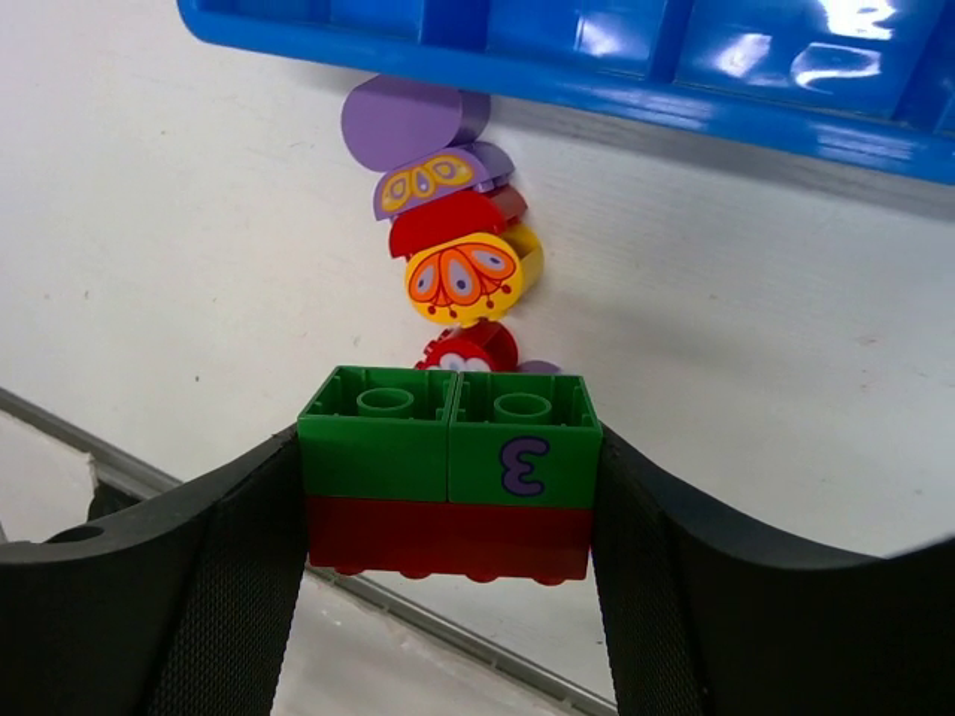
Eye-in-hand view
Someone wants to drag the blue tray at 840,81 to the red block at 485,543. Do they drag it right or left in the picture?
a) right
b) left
b) left
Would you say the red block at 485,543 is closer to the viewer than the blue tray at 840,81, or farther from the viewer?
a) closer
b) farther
a) closer
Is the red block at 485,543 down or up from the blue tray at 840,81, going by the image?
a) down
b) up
a) down
